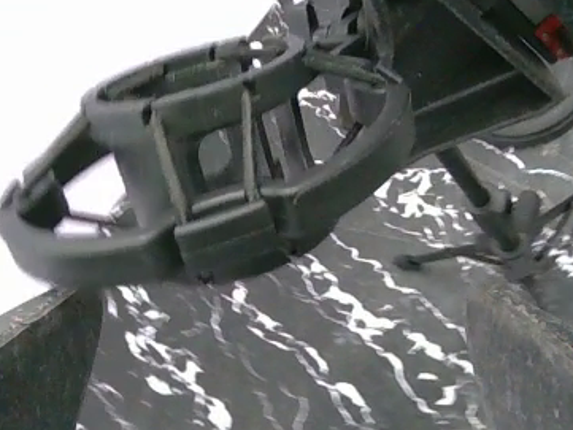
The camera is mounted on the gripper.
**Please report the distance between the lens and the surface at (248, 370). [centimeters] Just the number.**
54.5

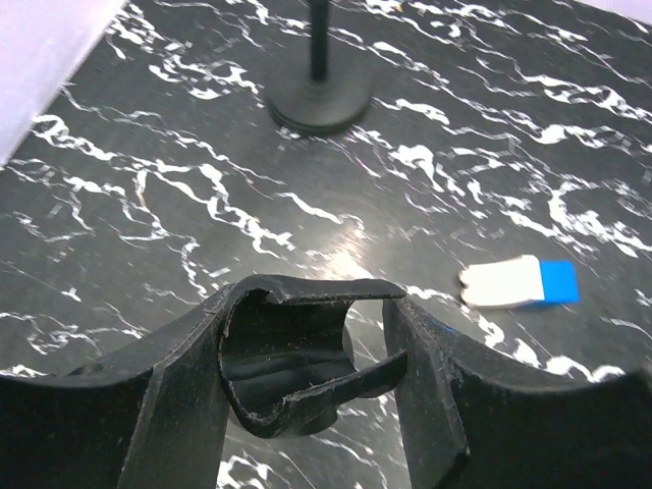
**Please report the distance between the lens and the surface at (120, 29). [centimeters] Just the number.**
42.3

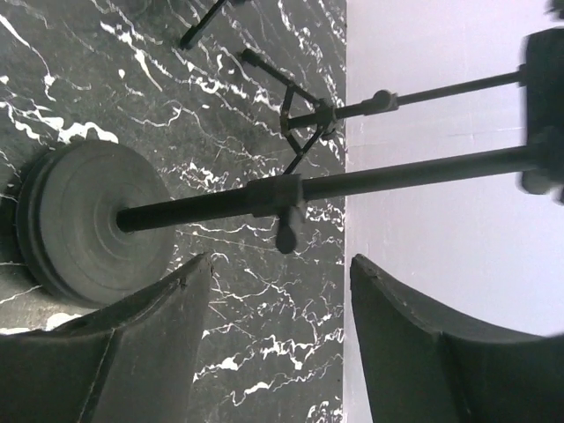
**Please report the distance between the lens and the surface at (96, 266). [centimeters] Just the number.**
22.1

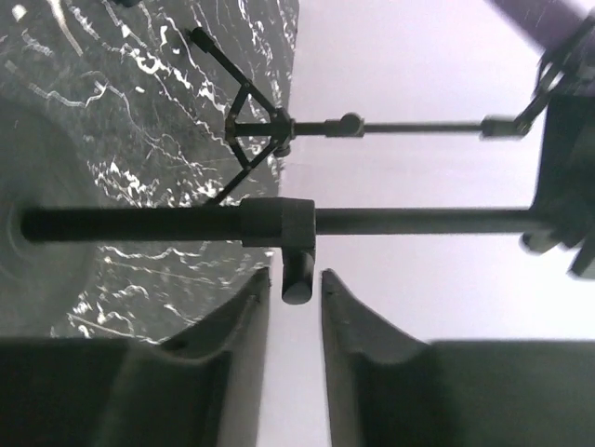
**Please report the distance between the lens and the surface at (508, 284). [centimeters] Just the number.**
58.8

